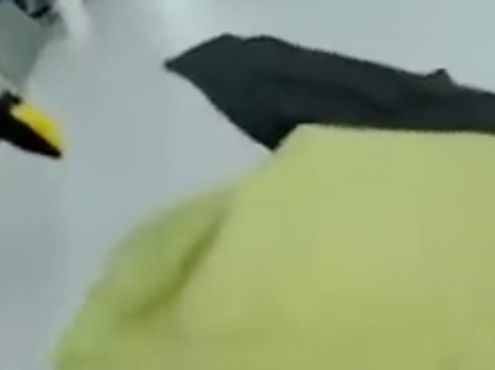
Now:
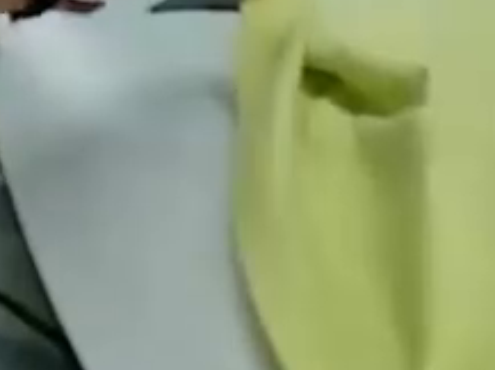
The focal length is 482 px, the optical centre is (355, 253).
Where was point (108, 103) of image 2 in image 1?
[44, 236]
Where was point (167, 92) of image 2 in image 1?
[86, 260]
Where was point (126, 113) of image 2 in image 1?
[45, 270]
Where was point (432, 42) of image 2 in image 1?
[376, 345]
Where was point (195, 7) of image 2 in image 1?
[199, 83]
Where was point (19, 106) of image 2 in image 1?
[7, 163]
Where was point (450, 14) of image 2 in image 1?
[450, 261]
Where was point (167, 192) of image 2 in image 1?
out of view
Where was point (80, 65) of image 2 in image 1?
[73, 128]
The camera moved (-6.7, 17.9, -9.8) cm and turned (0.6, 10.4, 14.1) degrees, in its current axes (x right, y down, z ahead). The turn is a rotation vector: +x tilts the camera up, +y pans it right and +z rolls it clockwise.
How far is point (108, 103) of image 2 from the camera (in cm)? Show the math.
Same point in image 1: (44, 236)
Lens distortion: too large to triangulate
Depth by eye ≈ 35.3 cm
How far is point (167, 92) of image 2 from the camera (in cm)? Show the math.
Same point in image 1: (86, 260)
Lens distortion: too large to triangulate
Depth by eye ≈ 33.6 cm
